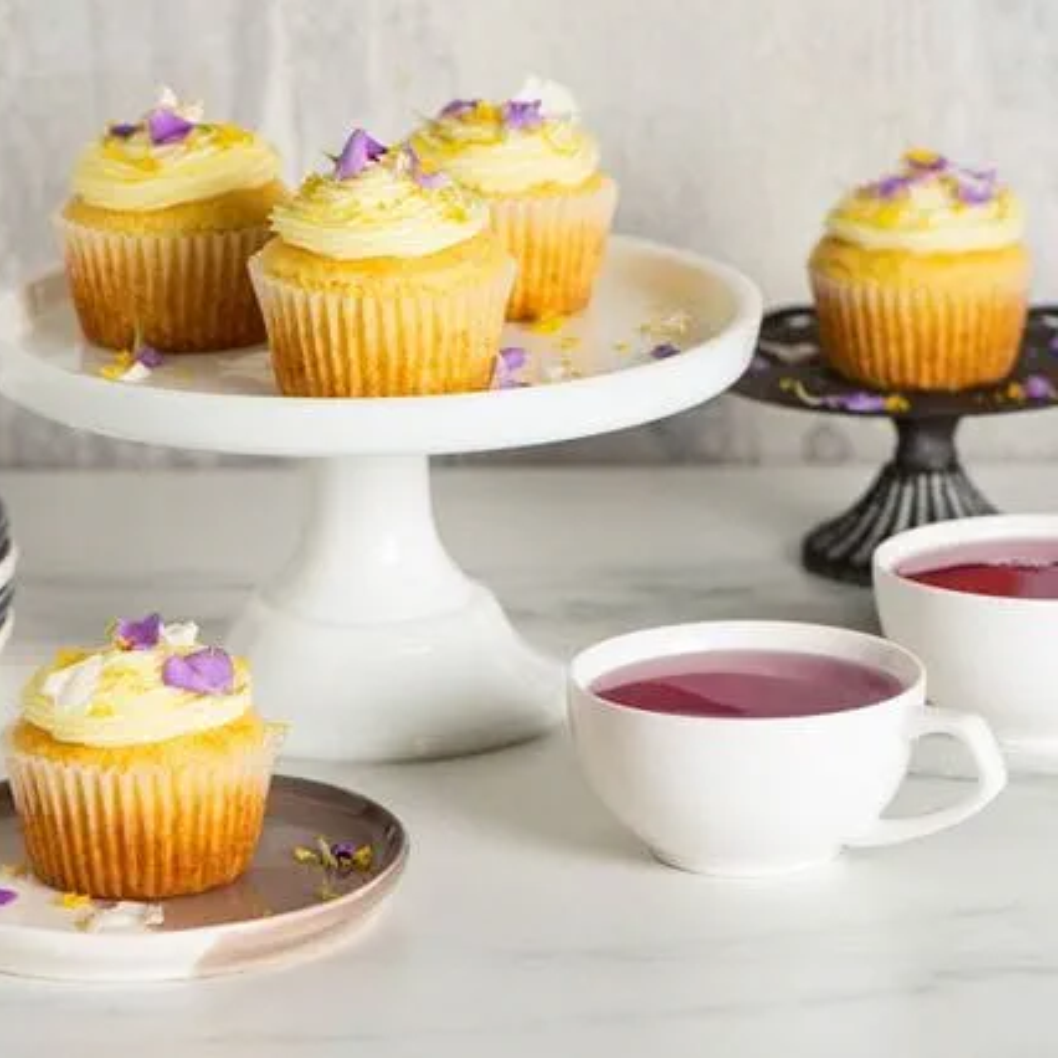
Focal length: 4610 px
the white teacup at [763, 756] vs the white cake stand at [371, 490] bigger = the white cake stand
max dimension of the cake stand pedestal base at [388, 632] = 0.097 metres
estimated width of the frosted cupcake at [140, 766] = 0.068 metres
